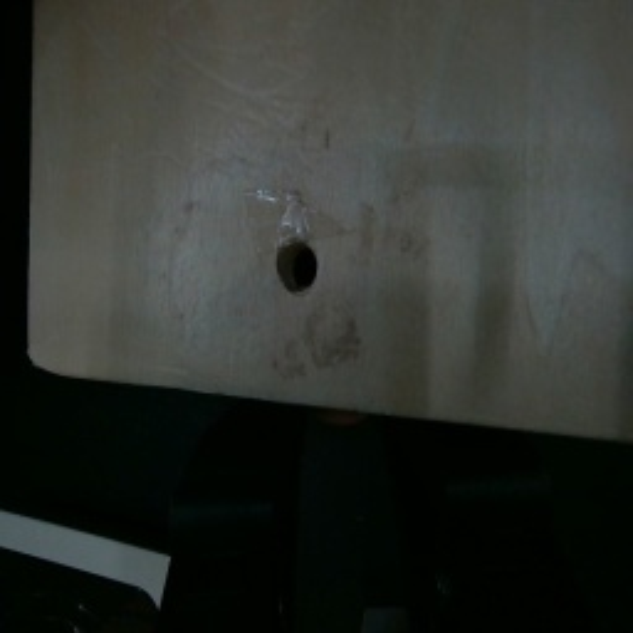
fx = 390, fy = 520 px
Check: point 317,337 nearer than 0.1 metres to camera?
yep

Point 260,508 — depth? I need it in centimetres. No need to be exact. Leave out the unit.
7

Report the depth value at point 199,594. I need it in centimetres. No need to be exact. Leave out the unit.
7

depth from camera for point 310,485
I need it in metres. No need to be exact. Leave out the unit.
0.17

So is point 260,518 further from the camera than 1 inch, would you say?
yep

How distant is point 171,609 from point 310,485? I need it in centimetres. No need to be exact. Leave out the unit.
11

